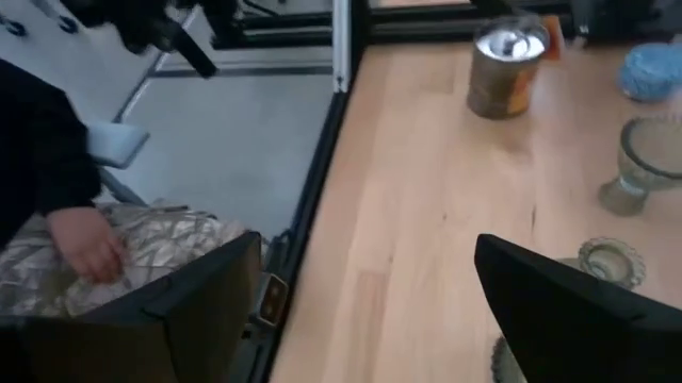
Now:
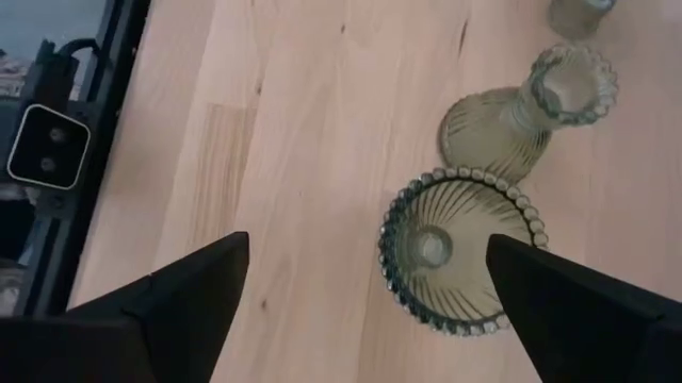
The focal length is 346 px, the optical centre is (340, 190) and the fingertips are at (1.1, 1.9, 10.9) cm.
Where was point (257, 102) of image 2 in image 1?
[389, 268]
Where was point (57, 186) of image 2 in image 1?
[271, 323]
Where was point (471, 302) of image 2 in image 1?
out of view
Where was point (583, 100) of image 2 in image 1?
[623, 272]
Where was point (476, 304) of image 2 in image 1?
out of view
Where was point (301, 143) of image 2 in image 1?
[421, 297]
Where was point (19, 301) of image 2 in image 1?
out of view
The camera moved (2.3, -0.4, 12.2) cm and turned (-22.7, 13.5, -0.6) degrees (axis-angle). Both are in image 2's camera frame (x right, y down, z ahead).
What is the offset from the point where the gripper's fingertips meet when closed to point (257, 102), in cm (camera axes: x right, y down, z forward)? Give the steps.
In image 1: (389, 268)
Lens distortion: small
With the camera's turn undone = (389, 268) rotated by (22.7, -13.5, 0.6) degrees = (306, 128)
Shift in x = 306 - 257 = 49 px
Pixels from centre = 306 - 340 = -34 px
Depth = (focal length * move right - pixels from centre * move ahead) / shift = (346 * 2.3 - (-34) * 12.2) / 49 = (795.8 - (-414.8)) / 49 = 1210.6 / 49 = 24.7 cm
Right of the camera = (x - centre x) * depth / focal length = (257 - 340) * 24.7 / 346 = -5.9 cm
Down from the camera = (y - centre y) * depth / focal length = (102 - 190) * 24.7 / 346 = -6.3 cm
Offset = (right, down, depth) - fingertips = (-5.9, -6.3, 24.7) - (1.1, 1.9, 10.9) = (-7.0, -8.2, 13.8) cm
Between the fingers? no
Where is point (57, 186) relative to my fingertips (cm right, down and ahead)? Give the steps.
In image 1: (271, 323)
Lens distortion: small
With the camera's turn undone = (271, 323) rotated by (22.7, -13.5, 0.6) degrees = (187, 182)
Shift in x = 187 - 57 = 130 px
Pixels from centre = 187 - 340 = -153 px
Depth = (focal length * move right - pixels from centre * move ahead) / shift = (346 * 2.3 - (-153) * 12.2) / 130 = (795.8 - (-1866.6)) / 130 = 2662.4 / 130 = 20.5 cm
Right of the camera ~ -17.0 cm
Down from the camera ~ -0.3 cm
Offset = (right, down, depth) - fingertips = (-17.0, -0.3, 20.5) - (1.1, 1.9, 10.9) = (-18.1, -2.2, 9.6) cm
Between the fingers? no
